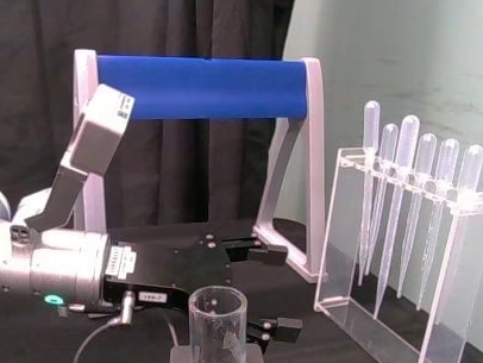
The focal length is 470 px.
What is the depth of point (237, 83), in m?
0.55
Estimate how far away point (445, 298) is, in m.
0.38
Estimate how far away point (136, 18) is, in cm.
107.5
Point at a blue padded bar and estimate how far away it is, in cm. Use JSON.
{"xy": [171, 87], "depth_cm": 51.9}
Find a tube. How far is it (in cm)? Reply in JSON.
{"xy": [215, 307], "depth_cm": 15.0}
